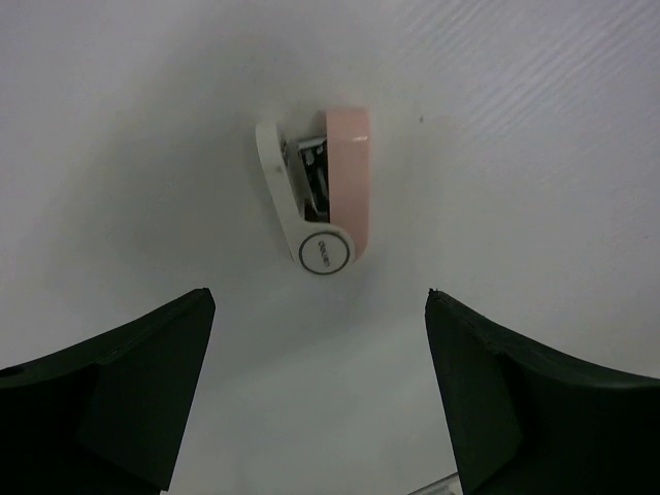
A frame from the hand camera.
Of pixel (428, 428) and pixel (133, 143), the one farther from the camera is pixel (428, 428).
The scene depth at pixel (595, 267) is 20.5 centimetres.
From the camera's viewpoint, the closer of pixel (616, 180) and pixel (291, 146) is pixel (291, 146).
The distance separating pixel (311, 219) and pixel (428, 428) is roughly 18.8 centimetres.
The actual distance between pixel (623, 20) and pixel (291, 146) is close to 13.0 centimetres.
The range from the camera to pixel (311, 219) is 16.4 centimetres.
The range from the camera to pixel (623, 20) is 14.7 centimetres.
